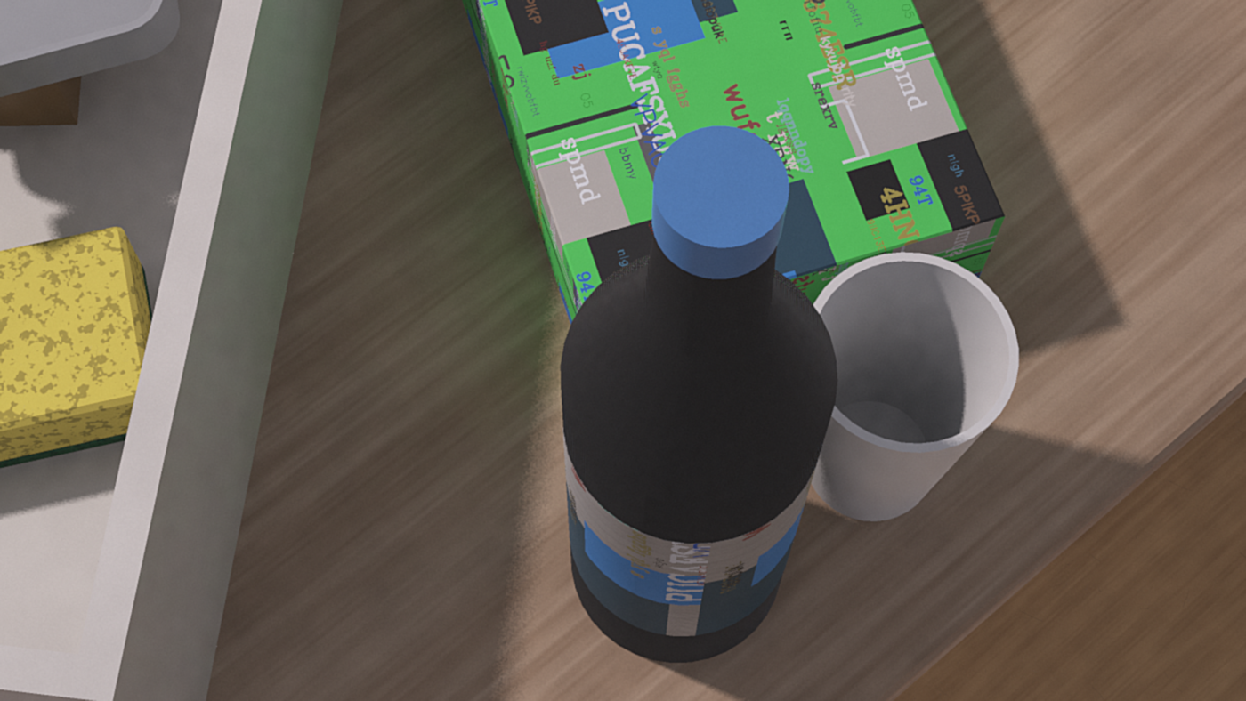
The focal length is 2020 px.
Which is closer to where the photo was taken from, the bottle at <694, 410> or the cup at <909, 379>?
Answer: Pretty sure it's the bottle.
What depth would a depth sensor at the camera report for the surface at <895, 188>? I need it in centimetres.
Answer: The surface at <895, 188> sits about 71.7 centimetres away.
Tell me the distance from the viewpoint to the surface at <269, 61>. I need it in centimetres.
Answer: Its depth is about 69.3 centimetres.
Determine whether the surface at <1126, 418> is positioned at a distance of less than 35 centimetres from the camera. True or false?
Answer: false
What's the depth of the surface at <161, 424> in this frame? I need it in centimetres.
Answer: Roughly 61.6 centimetres.
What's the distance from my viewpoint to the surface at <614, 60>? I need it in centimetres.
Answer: 73.5 centimetres or so.
